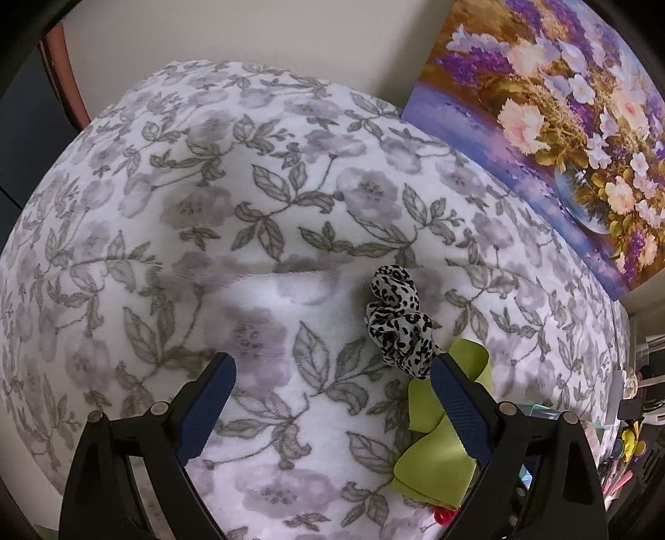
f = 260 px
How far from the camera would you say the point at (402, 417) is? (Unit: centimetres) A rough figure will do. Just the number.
18
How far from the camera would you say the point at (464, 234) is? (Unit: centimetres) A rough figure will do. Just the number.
25
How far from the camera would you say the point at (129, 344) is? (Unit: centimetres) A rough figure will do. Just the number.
16
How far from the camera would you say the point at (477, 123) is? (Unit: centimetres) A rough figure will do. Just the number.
25
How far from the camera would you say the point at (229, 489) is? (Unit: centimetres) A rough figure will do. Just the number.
14
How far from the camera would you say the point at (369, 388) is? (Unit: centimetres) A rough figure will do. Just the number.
19
